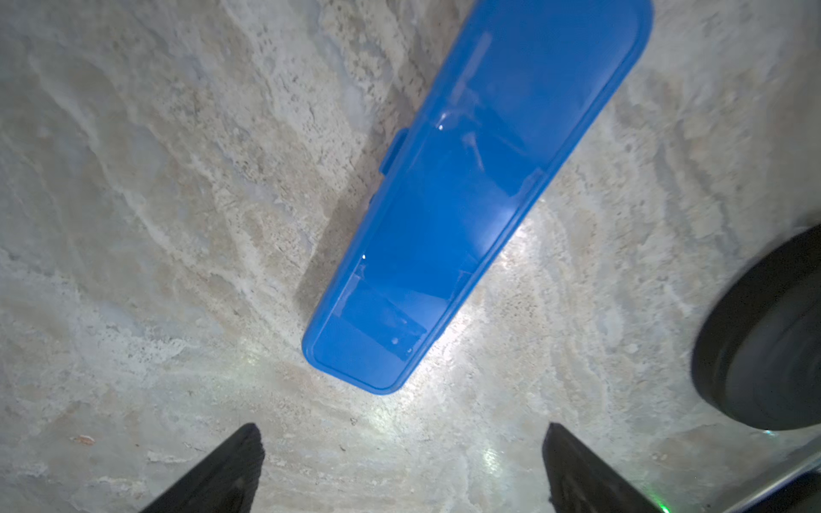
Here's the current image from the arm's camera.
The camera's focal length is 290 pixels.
[request] Give me the side offset to the blue case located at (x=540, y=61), measured from the fingertips.
[reply] 44 mm to the right
[request] Up-down offset from the TCP line to the blue case, per the wrist camera?
[reply] 103 mm up
[request] What's the remaining forward stroke to the blue case?
[reply] 48 mm
